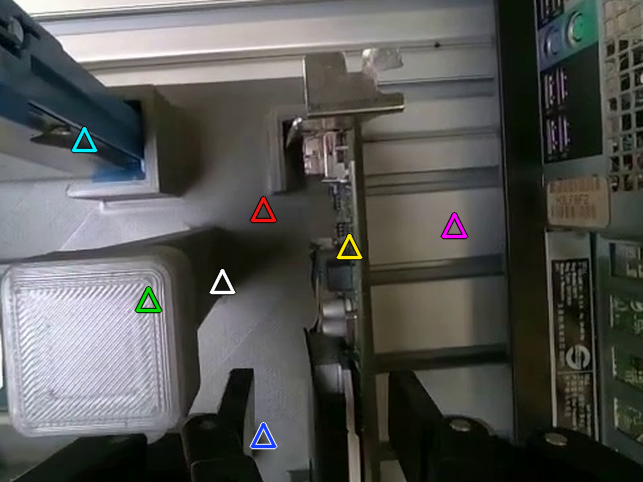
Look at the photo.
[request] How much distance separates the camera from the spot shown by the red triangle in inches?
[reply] Looks like 8.5 inches.
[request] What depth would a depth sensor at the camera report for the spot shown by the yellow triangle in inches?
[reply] About 5.8 inches from the camera.
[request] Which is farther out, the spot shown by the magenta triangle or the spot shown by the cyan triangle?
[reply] That would be the spot shown by the magenta triangle.
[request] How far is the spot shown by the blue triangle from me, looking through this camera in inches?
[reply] Roughly 8.7 inches from the viewpoint.
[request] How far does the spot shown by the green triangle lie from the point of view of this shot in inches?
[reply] 3.1 inches from the camera.
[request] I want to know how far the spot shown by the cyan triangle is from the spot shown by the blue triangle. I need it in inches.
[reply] About 5.8 inches, straight-line.
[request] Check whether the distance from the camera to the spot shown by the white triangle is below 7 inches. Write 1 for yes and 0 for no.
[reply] 0
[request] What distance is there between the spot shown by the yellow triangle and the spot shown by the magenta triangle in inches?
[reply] roughly 3.8 inches
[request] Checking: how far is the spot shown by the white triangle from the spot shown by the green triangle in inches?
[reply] Around 5.5 inches, point to point.
